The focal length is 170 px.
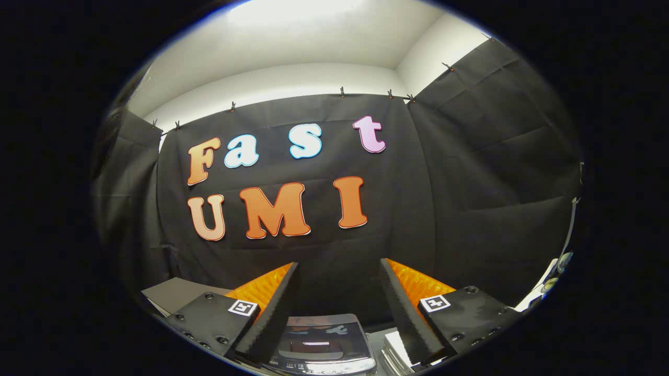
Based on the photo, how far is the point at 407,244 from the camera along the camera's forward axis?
3.222 ft

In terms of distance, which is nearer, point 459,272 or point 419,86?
point 459,272

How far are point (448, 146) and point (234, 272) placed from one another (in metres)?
1.681

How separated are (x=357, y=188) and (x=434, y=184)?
55.4 cm

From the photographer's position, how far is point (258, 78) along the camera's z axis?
118.0 centimetres

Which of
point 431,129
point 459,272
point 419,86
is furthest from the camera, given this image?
point 419,86

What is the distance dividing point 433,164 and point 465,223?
1.687ft

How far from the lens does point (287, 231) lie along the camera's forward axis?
34.17 inches

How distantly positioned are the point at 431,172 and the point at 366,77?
1566 millimetres

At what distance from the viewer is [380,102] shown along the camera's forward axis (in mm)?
1136

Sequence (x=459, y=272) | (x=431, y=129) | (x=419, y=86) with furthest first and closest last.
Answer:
(x=419, y=86), (x=431, y=129), (x=459, y=272)

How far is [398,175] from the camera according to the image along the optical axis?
3.397 ft

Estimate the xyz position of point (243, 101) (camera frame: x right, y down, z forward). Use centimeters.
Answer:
(-74.2, -80.0, 96.3)

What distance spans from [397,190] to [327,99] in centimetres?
89.2

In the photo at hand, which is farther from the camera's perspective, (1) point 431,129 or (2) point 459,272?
(1) point 431,129

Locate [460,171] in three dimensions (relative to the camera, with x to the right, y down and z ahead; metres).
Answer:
(0.763, -0.138, 0.849)

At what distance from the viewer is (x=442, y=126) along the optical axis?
0.938 meters

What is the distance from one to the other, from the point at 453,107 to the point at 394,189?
81.5 centimetres

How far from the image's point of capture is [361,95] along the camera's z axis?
3.675ft

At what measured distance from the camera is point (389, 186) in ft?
3.334

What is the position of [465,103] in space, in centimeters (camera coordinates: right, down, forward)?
(83.6, -66.3, 70.3)

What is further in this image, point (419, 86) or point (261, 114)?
point (419, 86)

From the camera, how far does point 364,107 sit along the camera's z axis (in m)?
1.095
